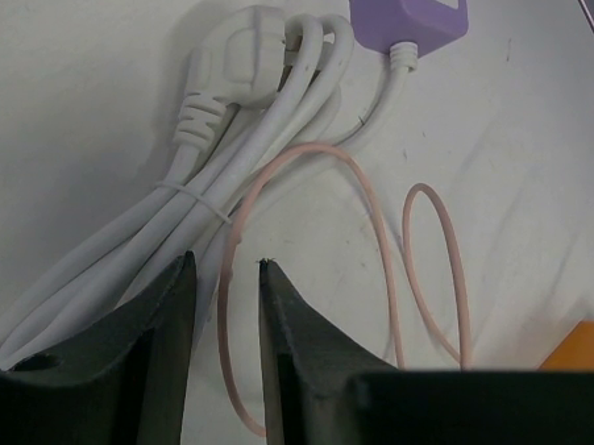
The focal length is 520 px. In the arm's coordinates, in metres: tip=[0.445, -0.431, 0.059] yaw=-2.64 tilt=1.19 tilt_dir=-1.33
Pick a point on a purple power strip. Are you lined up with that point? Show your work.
Purple power strip: at (390, 13)
Where the gripper would land if lowered vertically: (173, 278)
Gap right in the picture: about 0.089 m
Gap up in the picture: about 0.123 m
Picture right, in the arm's axes = (cos(yaw), sin(yaw)) = (cos(-2.64), sin(-2.64)) = (-0.877, -0.481)
Picture up, in the arm's axes = (-sin(yaw), cos(yaw)) = (0.481, -0.877)
Move = gap right * picture right + gap up * picture up = 0.089 * (-0.877, -0.481) + 0.123 * (0.481, -0.877) = (-0.019, -0.151) m
Goal = tip + move = (0.445, -0.431) + (-0.019, -0.151) = (0.426, -0.582) m
Distance to move = sqrt((-0.019)^2 + (-0.151)^2) = 0.152 m
Lined up (within 0.02 m)? 0.152 >= 0.02, so no
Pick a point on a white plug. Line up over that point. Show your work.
White plug: at (236, 67)
Where the gripper would land if lowered vertically: (173, 278)
Gap right in the picture: about 0.004 m
Gap up in the picture: about 0.067 m
Picture right, in the arm's axes = (cos(yaw), sin(yaw)) = (cos(-2.64), sin(-2.64)) = (-0.877, -0.481)
Picture up, in the arm's axes = (-sin(yaw), cos(yaw)) = (0.481, -0.877)
Move = gap right * picture right + gap up * picture up = 0.004 * (-0.877, -0.481) + 0.067 * (0.481, -0.877) = (0.029, -0.061) m
Goal = tip + move = (0.445, -0.431) + (0.029, -0.061) = (0.474, -0.492) m
Distance to move = sqrt(0.029^2 + (-0.061)^2) = 0.068 m
Lined up before moving (within 0.02 m)? 0.068 >= 0.02, so no
